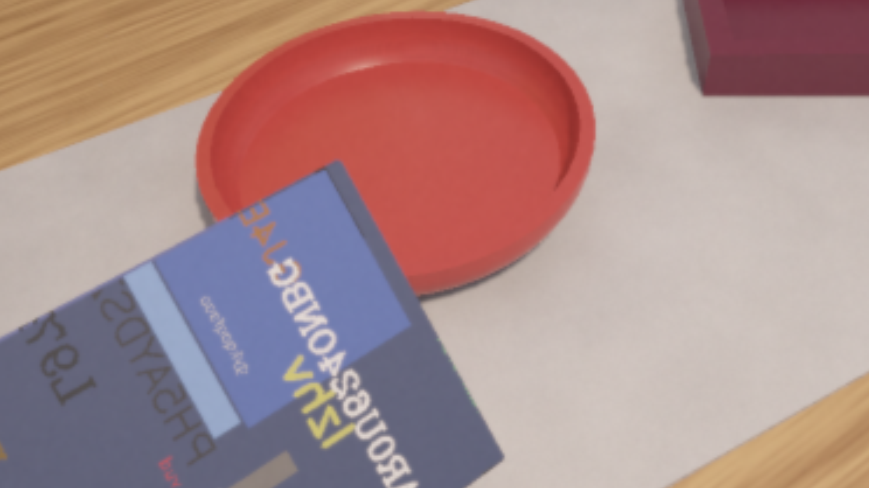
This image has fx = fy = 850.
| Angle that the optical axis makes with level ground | 49° |
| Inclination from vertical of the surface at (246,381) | 47° |
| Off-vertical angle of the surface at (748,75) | 0° |
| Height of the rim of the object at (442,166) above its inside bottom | 1.6 cm |
